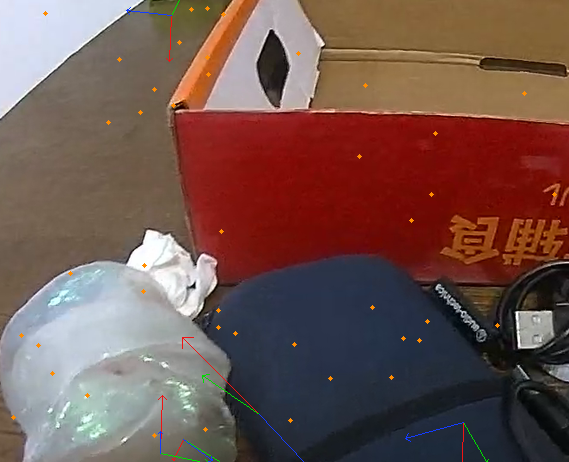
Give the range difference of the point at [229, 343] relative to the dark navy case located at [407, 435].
1.8 in.
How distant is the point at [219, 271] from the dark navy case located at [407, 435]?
4.2 in.
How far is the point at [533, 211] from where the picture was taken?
7.9 in.
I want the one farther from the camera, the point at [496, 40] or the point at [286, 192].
The point at [496, 40].
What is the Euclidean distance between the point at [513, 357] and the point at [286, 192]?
3.5 in.
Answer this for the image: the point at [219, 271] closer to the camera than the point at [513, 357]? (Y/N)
N.
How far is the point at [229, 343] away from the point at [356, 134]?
2.9 in.
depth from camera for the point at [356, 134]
7.5 in.
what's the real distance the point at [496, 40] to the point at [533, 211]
9.0 in.
